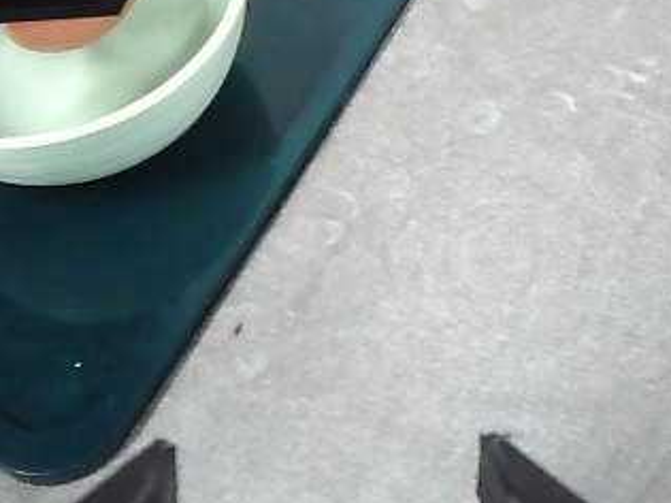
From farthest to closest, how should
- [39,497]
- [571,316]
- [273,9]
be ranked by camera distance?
[273,9], [571,316], [39,497]

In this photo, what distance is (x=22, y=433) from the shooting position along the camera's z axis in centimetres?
28.4

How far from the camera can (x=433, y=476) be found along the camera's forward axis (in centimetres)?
28.3

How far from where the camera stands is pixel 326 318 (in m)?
0.31

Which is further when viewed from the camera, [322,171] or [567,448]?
[322,171]

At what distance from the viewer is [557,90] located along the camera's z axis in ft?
1.15

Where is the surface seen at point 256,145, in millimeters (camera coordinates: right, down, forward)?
(-28, -37, 338)

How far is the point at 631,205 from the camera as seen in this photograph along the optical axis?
0.33m

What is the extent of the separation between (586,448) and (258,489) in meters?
0.10

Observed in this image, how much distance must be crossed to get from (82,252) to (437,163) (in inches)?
4.94

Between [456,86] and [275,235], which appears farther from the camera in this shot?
[456,86]

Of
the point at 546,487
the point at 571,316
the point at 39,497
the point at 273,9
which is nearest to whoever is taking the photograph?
the point at 546,487

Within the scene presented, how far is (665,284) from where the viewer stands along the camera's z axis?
0.31 m

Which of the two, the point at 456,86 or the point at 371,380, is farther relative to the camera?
the point at 456,86

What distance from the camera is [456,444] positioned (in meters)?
0.29

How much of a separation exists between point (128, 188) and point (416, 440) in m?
0.13

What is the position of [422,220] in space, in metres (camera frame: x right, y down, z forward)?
(0.030, -0.010, 0.326)

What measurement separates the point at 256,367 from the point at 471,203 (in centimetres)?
9.3

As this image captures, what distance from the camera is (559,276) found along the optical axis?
0.31 m

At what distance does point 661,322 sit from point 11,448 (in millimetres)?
201

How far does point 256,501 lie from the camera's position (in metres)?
0.28

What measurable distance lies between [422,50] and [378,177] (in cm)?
6.0

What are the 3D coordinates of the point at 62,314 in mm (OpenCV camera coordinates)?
(-87, 20, 308)
